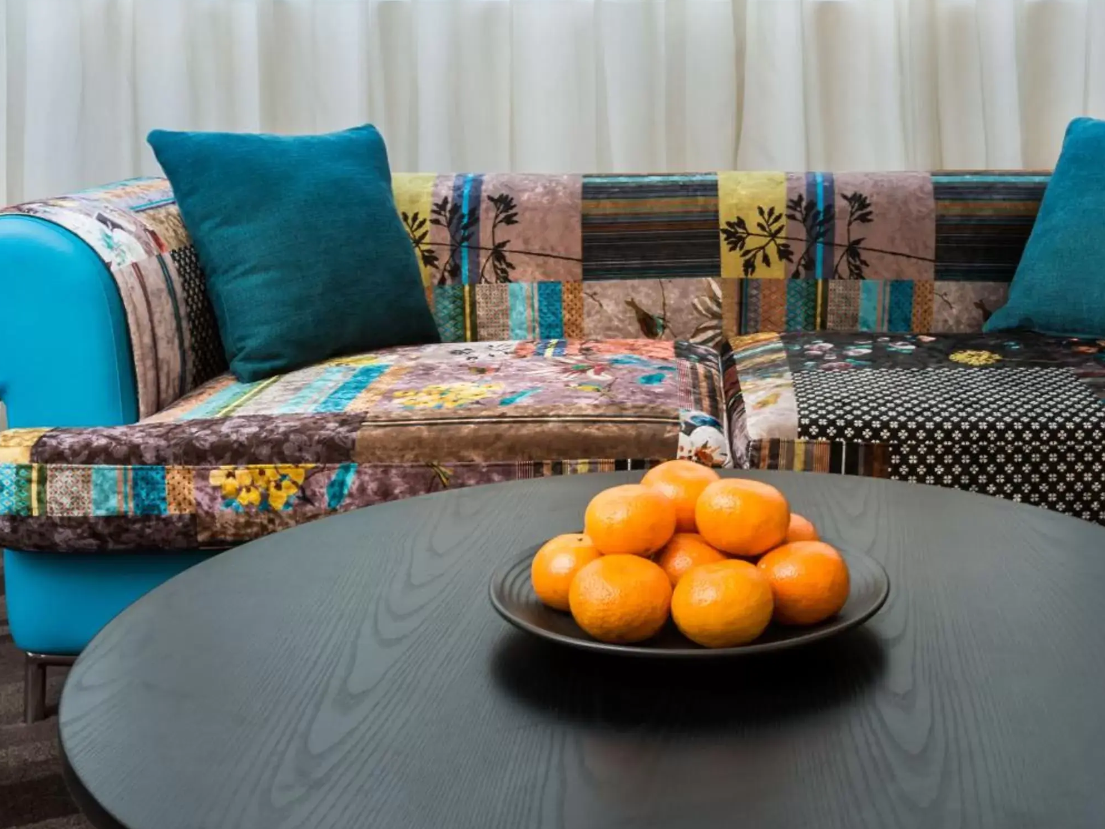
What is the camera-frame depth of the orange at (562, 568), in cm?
106.4
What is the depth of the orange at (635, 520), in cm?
106.4
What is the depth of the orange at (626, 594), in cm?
100.1
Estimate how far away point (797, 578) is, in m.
1.026
